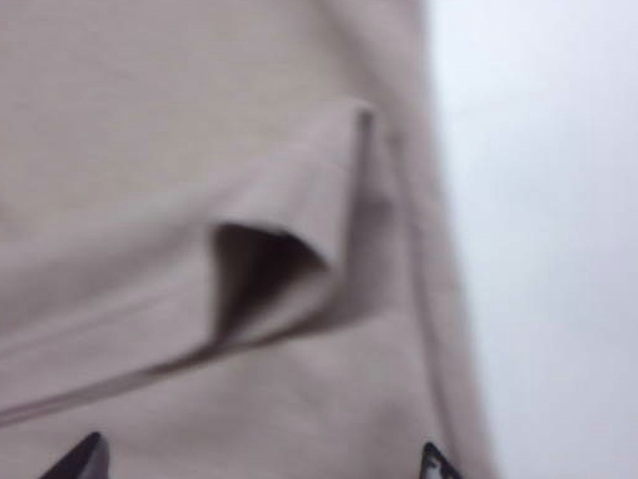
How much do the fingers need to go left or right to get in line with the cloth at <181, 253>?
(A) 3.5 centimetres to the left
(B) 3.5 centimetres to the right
(A)
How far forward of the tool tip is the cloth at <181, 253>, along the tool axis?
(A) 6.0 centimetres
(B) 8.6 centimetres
(B)
